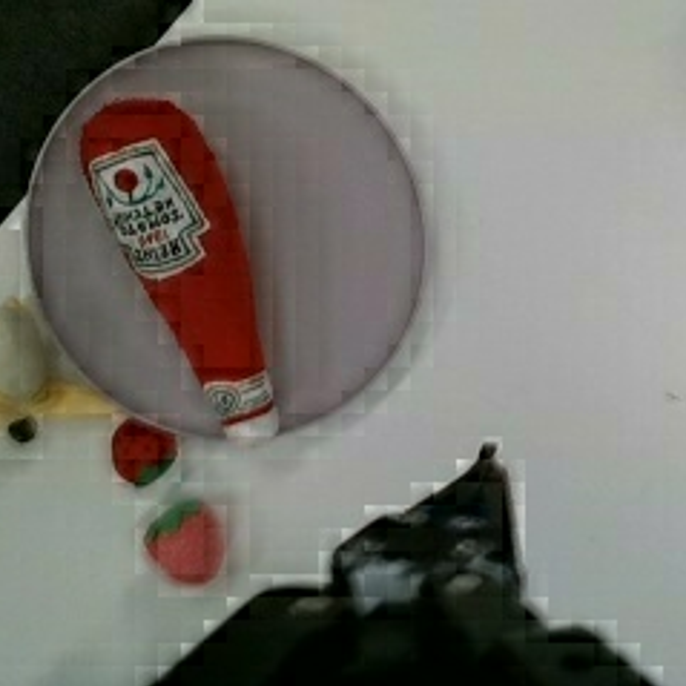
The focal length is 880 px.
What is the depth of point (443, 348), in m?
0.566
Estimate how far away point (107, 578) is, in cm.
55.9
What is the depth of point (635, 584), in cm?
57.1
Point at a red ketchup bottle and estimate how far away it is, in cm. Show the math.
Pixel: (156, 179)
Opposite edges: (116, 101), (277, 422)
Apparent span = sqrt((277 - 116)^2 + (422 - 101)^2) = 359 px
True span: about 20.0 cm
Distance from the camera = focal length * true span / apparent span = 880 * 20.0 / 359 = 49.0 cm
